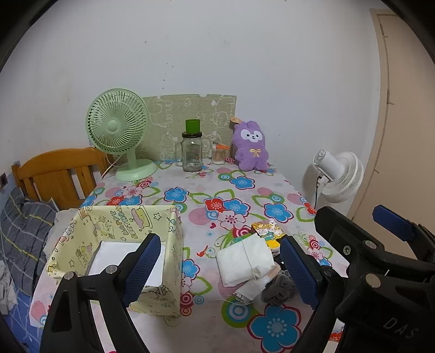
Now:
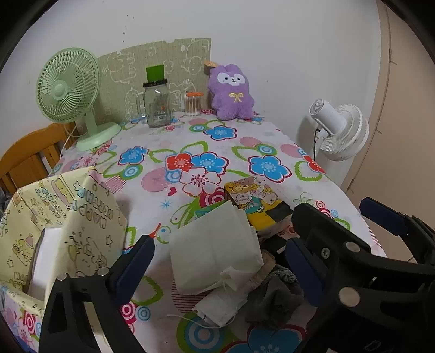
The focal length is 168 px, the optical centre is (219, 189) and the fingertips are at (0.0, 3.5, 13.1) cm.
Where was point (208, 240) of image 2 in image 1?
[245, 253]
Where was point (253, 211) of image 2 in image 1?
[269, 239]
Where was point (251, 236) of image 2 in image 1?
[269, 251]
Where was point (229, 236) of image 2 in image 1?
[257, 251]
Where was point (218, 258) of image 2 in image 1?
[251, 262]
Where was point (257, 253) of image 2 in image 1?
[272, 260]
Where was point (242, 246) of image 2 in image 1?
[264, 256]
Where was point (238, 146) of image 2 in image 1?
[256, 195]
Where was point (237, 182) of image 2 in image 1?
[259, 222]
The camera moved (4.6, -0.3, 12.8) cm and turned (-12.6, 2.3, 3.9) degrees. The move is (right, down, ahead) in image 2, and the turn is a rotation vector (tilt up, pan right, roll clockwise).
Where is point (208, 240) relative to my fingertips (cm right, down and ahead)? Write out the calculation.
Match in image 1: (245, 253)
Lens distortion: too large to triangulate
Depth by eye ≈ 14.6 cm
Right of the camera = (x - centre x) × depth / focal length = (208 - 219) × 14.6 / 168 = -1.0 cm
Down from the camera = (y - centre y) × depth / focal length = (240 - 189) × 14.6 / 168 = 4.4 cm
Offset = (right, down, depth) - fingertips = (-1.0, 4.4, 14.6) - (0.0, 3.5, 13.1) = (-1.0, 0.9, 1.5) cm
Is that point where the fingertips would close? maybe
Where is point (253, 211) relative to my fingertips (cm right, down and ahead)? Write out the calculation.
Match in image 1: (269, 239)
Lens distortion: too large to triangulate
Depth by eye ≈ 16.4 cm
Right of the camera = (x - centre x) × depth / focal length = (253 - 219) × 16.4 / 168 = 3.3 cm
Down from the camera = (y - centre y) × depth / focal length = (211 - 189) × 16.4 / 168 = 2.1 cm
Offset = (right, down, depth) - fingertips = (3.3, 2.1, 16.4) - (0.0, 3.5, 13.1) = (3.3, -1.4, 3.3) cm
Is that point where the fingertips would close? no
